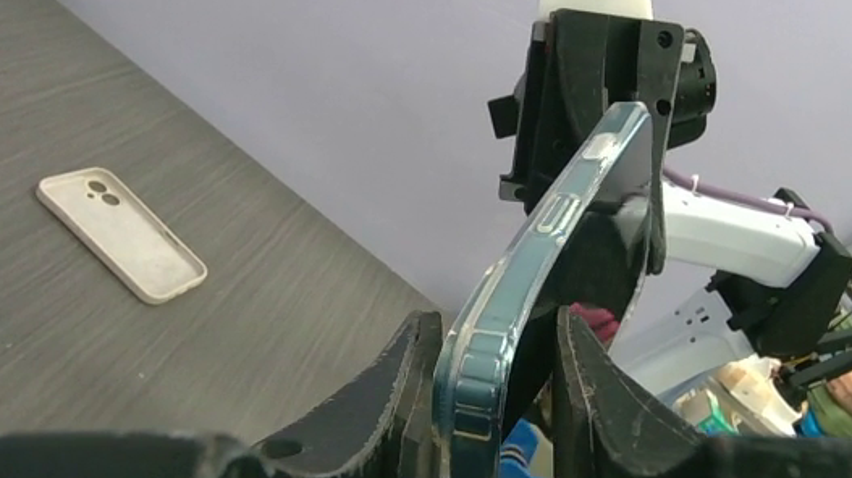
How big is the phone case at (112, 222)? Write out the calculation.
Real span ≈ 15.1 cm
Opposite edges: (65, 175), (183, 293)
Apparent span = √((183 − 65)² + (293 − 175)²) = 167 px
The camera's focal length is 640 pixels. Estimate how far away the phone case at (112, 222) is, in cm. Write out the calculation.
Depth = focal length × real span ÷ apparent span = 640 × 15.1 ÷ 167 = 57.9 cm
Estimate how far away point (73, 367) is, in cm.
46.8
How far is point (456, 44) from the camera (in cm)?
77.6
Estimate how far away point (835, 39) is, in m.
0.73
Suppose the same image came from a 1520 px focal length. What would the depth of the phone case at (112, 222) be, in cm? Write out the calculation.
Depth = focal length × real span ÷ apparent span = 1520 × 15.1 ÷ 167 = 137.4 cm
